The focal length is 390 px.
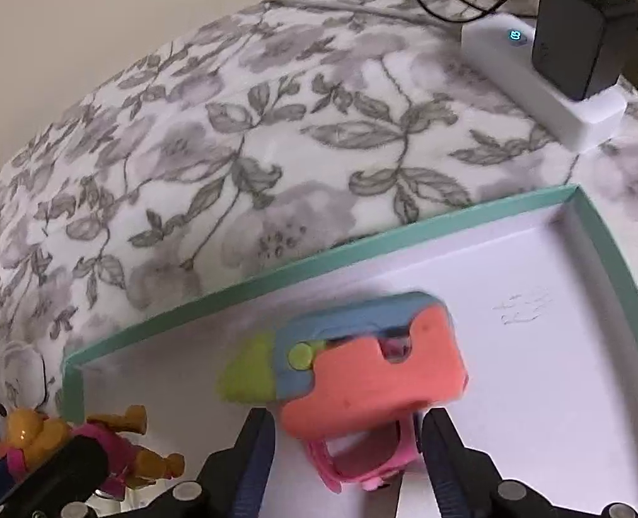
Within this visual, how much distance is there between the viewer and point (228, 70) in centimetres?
30.2

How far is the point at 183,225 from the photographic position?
9.33 inches

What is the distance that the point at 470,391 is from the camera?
14.9cm

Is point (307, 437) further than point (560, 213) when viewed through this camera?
No

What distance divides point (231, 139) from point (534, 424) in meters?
0.247

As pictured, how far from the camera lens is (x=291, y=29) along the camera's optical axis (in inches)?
12.03

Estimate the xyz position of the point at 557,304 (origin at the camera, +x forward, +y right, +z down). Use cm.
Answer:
(15.3, 10.9, 1.7)

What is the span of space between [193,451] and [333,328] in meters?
0.103

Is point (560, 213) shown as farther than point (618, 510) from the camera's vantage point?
Yes

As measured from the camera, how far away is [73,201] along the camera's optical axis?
29.3 centimetres

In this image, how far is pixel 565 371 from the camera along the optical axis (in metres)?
0.140

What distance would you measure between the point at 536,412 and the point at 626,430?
48 millimetres

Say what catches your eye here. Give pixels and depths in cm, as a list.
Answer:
- white charger (577, 119): 16.9 cm
- tray (284, 275): 17.1 cm

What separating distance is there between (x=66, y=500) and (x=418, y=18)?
0.364 metres

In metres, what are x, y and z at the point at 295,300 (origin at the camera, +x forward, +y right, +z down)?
(0.186, -0.011, 0.020)

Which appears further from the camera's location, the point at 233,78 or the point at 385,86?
the point at 233,78

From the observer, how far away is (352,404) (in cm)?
12.4

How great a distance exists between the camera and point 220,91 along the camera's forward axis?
0.289 meters
